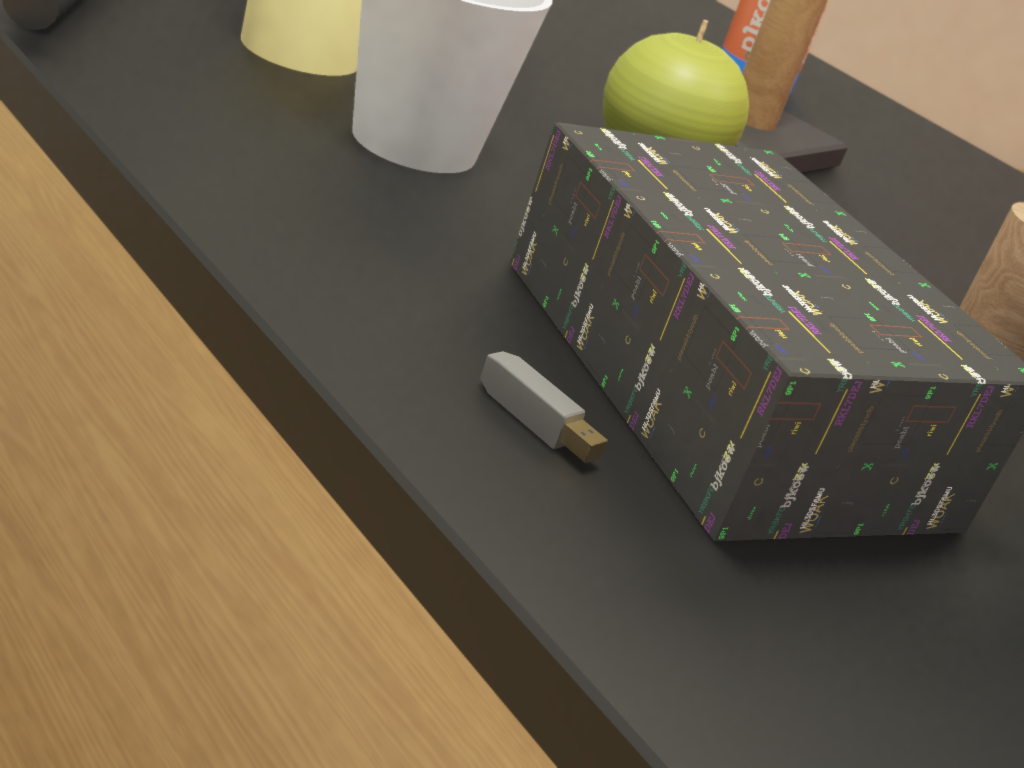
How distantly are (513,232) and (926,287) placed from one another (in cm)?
17.2

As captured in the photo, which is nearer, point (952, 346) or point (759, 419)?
point (759, 419)

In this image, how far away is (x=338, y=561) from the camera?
1.534 m

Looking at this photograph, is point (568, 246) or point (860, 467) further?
point (568, 246)

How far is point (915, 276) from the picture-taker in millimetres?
462

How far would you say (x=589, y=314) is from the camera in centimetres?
46.6

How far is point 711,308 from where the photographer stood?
40.1 cm

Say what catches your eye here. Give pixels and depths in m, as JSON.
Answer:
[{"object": "box", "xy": [766, 340], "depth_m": 0.382}]

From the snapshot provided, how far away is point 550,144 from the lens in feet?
1.622

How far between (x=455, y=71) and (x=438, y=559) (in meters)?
0.251

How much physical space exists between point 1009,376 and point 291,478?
1.309 m

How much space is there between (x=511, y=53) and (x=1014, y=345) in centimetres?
23.9

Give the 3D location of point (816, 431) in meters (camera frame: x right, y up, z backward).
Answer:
(0.089, -0.014, -0.386)

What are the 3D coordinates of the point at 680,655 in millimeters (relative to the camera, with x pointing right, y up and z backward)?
(44, -71, -349)

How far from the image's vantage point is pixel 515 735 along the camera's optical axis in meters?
1.380

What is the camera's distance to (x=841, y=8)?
11.995 ft

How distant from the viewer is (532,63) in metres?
0.758

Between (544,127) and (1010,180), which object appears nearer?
(544,127)
